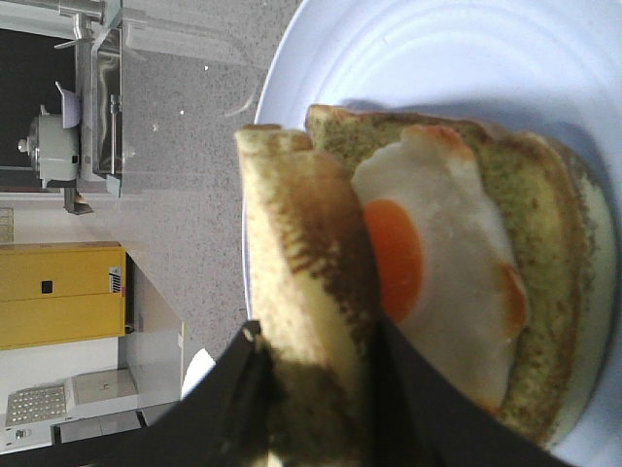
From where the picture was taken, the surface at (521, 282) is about 120 mm away.
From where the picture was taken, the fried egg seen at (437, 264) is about 130 mm away.
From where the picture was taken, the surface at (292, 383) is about 93 mm away.
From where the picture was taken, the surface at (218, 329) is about 376 mm away.
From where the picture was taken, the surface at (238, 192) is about 342 mm away.
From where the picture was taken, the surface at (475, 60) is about 158 mm away.
